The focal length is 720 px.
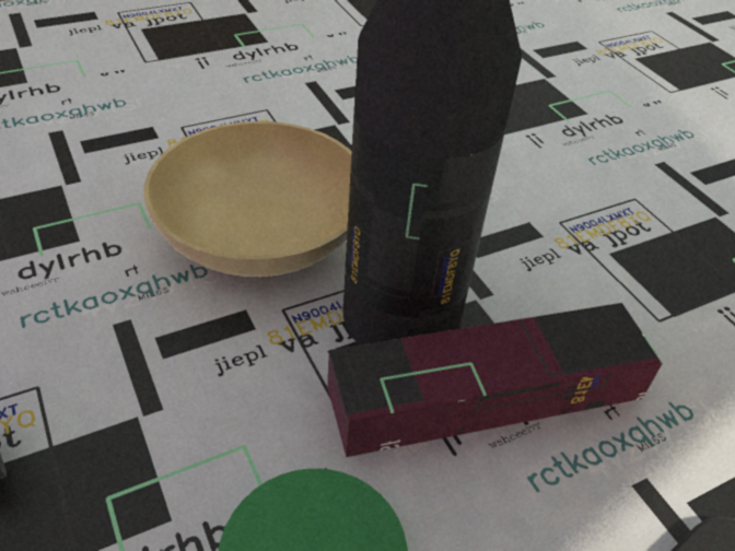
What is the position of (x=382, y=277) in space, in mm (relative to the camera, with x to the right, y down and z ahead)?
(8, 1, 392)

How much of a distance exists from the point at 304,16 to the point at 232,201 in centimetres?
31.6

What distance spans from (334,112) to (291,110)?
0.121 feet

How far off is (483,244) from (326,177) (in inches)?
4.91

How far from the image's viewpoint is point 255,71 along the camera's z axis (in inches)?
26.31

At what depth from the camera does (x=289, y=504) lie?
1.188 ft

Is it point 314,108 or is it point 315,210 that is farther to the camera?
point 314,108

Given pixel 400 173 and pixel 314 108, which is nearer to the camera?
pixel 400 173

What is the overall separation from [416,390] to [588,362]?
10.0 centimetres

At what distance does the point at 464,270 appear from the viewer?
399 millimetres

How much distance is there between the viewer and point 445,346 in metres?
0.400

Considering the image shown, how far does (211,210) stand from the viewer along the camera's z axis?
51.7 cm

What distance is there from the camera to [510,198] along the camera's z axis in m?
0.557

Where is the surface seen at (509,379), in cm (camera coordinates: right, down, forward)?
(7.6, 5.6, 38.6)

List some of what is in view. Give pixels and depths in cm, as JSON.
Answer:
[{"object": "box", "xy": [487, 376], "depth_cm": 38.7}, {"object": "bowl", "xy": [252, 197], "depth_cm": 53.1}]

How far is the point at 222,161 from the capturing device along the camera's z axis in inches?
20.91

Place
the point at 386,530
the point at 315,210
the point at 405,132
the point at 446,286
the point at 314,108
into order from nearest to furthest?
the point at 405,132, the point at 386,530, the point at 446,286, the point at 315,210, the point at 314,108

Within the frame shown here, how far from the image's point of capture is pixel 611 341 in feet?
1.345
